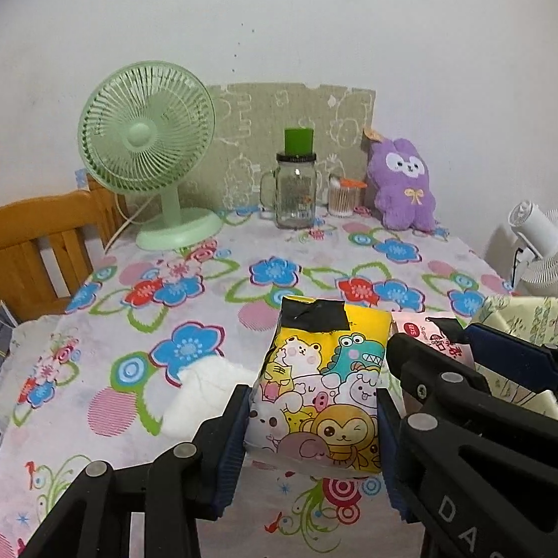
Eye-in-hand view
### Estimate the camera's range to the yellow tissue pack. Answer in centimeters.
11.2 centimetres

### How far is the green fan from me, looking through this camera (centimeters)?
32.7 centimetres

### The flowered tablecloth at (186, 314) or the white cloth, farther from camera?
the flowered tablecloth

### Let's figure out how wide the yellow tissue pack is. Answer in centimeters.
4.5 centimetres

